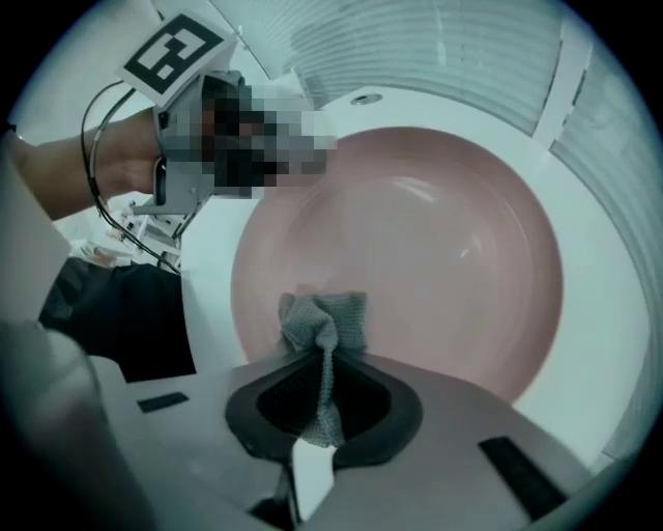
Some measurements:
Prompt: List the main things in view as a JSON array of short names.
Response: ["grey cloth", "pink round basin", "white surface", "black-and-white square marker", "person's arm", "cables", "gripper"]

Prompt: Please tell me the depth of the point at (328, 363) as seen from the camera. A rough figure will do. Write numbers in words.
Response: ninety-seven millimetres

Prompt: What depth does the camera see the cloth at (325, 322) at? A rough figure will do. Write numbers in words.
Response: one hundred eight millimetres

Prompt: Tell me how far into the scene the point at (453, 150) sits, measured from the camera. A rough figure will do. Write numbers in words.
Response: one hundred millimetres

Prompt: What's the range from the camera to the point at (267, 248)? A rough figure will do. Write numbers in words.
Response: one hundred fifty-five millimetres

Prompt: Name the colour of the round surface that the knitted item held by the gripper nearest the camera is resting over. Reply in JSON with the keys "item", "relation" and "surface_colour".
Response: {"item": "knitted item", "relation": "over", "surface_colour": "pink"}

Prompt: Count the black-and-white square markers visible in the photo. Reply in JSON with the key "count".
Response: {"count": 1}

